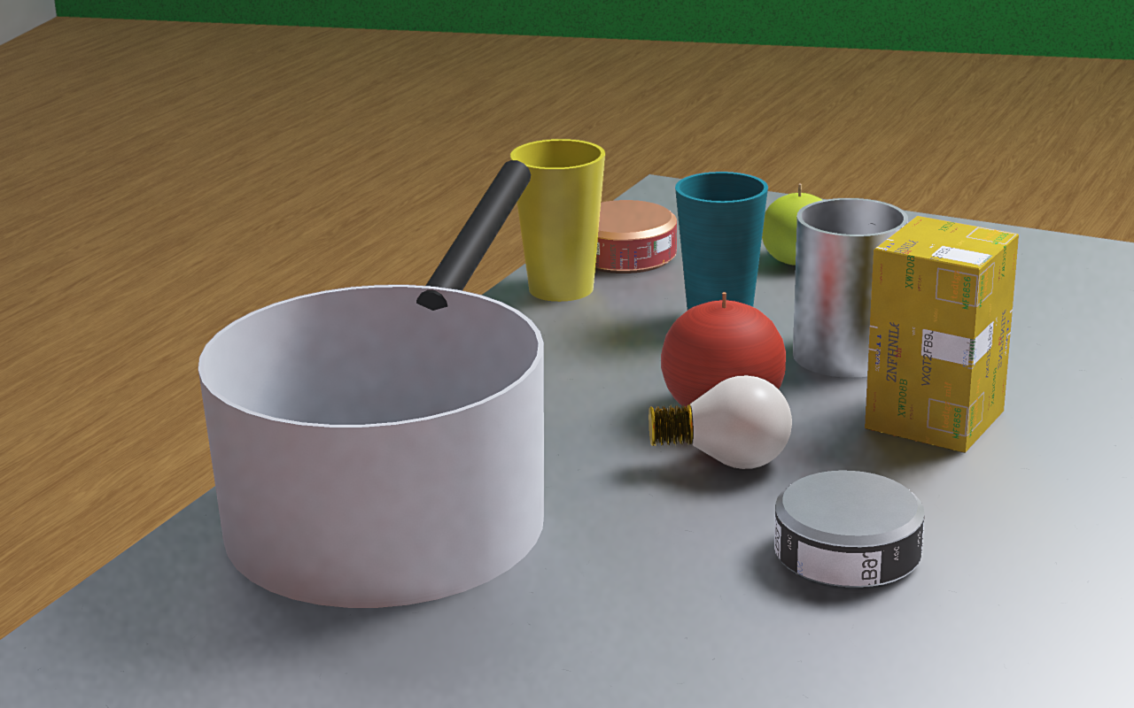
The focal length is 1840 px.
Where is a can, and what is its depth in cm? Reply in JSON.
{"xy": [849, 529], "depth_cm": 103.0}
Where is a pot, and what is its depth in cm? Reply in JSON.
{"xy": [382, 479], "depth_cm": 99.7}
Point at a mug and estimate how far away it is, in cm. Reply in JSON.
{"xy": [837, 281], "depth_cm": 126.4}
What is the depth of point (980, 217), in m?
3.509
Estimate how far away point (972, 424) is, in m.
1.183
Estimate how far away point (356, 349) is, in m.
1.174
